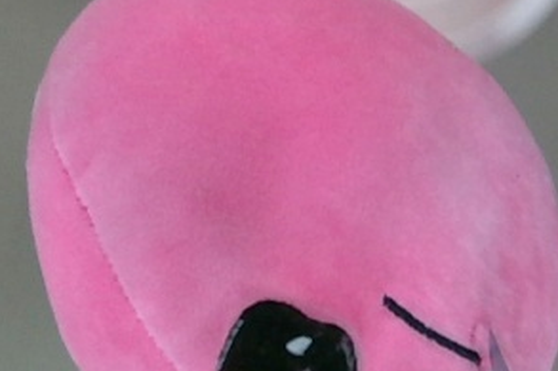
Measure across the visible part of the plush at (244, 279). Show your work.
Physical size ~ 14.4 cm
Edge pixels: (74, 358), (535, 144)
Apparent size = sqrt((535 - 74)**2 + (358 - 144)**2) = 508 px
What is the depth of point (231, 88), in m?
0.197
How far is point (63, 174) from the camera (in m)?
0.200
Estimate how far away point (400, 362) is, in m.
0.182
